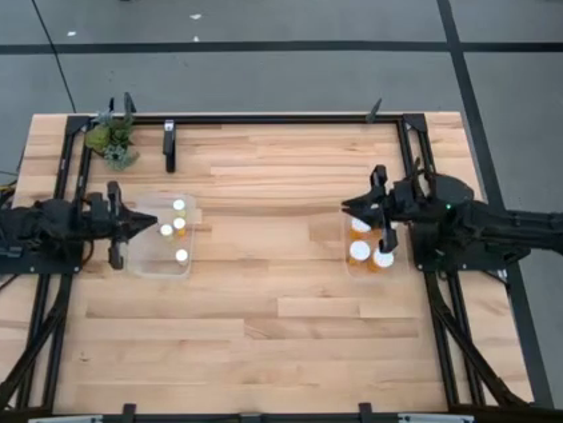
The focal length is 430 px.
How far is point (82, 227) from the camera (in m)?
0.849
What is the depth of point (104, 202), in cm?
82.5
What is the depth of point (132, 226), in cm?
87.1
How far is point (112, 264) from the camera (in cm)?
82.5
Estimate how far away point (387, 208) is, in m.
0.875
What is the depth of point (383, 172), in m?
0.887
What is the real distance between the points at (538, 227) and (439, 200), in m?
0.205
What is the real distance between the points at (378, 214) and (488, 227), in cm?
22.6
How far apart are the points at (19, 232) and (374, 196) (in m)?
0.714
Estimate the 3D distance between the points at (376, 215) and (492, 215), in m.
0.232
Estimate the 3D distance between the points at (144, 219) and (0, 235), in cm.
30.6
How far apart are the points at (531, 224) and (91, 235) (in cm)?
86.5
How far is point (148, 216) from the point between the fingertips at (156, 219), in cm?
1.8
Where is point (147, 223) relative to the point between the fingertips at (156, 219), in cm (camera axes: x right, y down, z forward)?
-1.7, 0.7, -1.4
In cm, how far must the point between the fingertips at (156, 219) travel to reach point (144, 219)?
2.5
